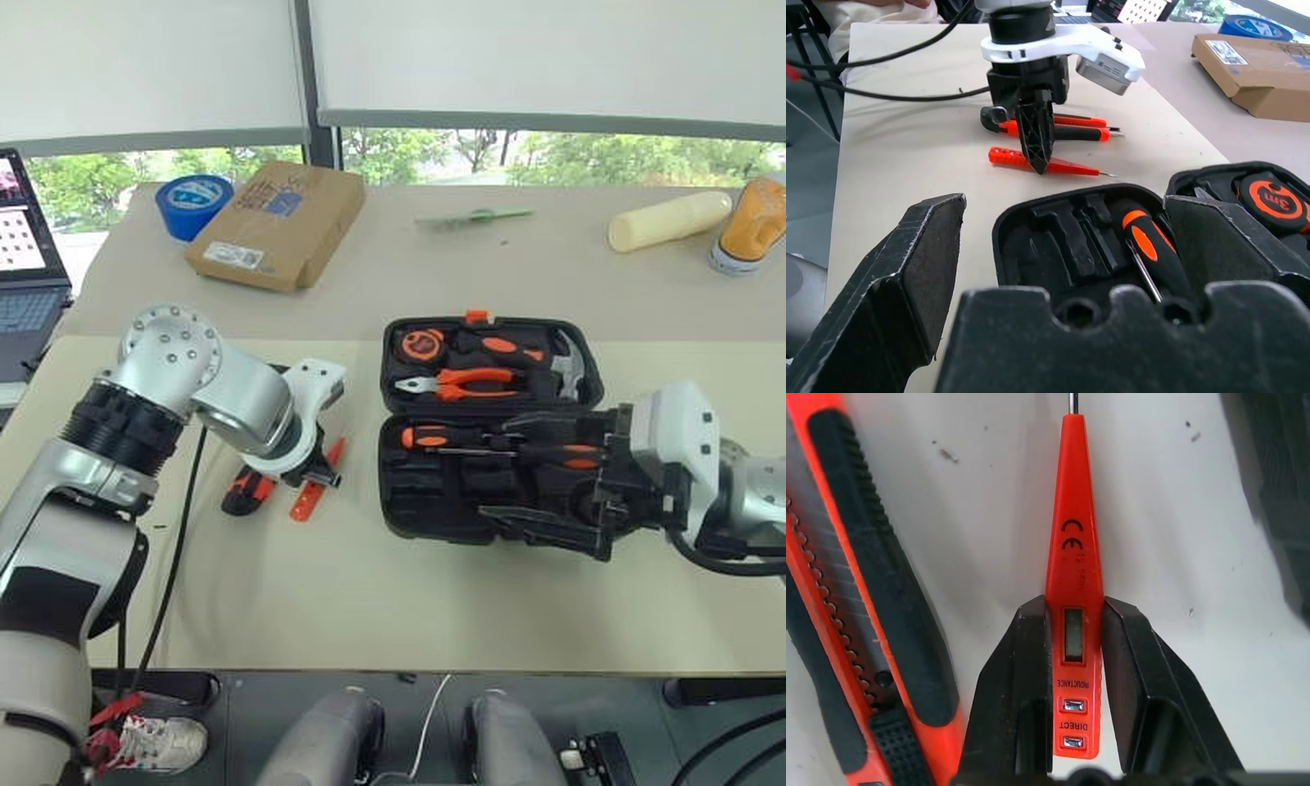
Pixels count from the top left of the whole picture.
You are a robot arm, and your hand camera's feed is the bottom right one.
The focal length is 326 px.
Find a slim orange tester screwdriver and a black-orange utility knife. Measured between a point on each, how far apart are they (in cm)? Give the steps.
Slim orange tester screwdriver: pixel (1073, 556), depth ≈ 8.9 cm
Black-orange utility knife: pixel (861, 598), depth ≈ 9.0 cm
Offset in the image plane ≈ 6.1 cm
Depth offset = 9.0 − 8.9 = 0.1 cm
Distance = √(offset in the image plane² + depth offset²) = √(6.1² + 0.1²) = 6.1 cm
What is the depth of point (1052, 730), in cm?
6.5
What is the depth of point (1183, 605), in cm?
10.5
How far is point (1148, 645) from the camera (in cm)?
7.2
